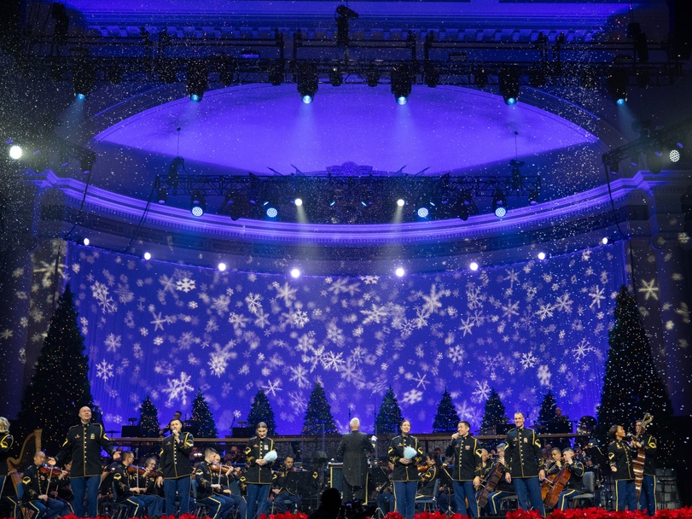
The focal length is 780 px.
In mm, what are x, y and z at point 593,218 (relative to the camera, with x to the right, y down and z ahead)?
(6229, -1041, 19785)

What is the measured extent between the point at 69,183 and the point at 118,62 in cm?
445

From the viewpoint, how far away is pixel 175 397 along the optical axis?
20512 mm

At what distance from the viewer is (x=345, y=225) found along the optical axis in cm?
2308

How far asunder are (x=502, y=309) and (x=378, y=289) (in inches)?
141

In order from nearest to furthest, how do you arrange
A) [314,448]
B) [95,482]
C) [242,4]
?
1. [95,482]
2. [242,4]
3. [314,448]

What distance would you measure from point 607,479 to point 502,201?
23.4 ft

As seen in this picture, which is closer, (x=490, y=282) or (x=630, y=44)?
(x=630, y=44)

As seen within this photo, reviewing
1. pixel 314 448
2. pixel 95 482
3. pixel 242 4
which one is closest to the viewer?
pixel 95 482

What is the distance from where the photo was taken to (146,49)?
47.9ft

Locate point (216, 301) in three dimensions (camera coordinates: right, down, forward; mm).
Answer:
(-3655, 1190, 21736)

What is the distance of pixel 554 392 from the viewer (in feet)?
66.0

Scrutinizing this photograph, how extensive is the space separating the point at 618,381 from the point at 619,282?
3.52 meters

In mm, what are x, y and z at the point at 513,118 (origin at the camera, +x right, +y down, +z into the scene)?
(4088, -3455, 19167)

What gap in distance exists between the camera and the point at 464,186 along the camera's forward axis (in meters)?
22.4

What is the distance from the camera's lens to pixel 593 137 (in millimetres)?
18124

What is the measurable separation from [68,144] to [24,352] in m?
4.62

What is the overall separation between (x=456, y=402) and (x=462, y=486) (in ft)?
27.8

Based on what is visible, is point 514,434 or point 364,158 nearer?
point 514,434

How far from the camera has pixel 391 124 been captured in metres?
20.0

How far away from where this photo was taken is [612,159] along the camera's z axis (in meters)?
17.6

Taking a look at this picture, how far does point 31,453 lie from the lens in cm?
1431

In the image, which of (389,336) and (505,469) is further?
(389,336)
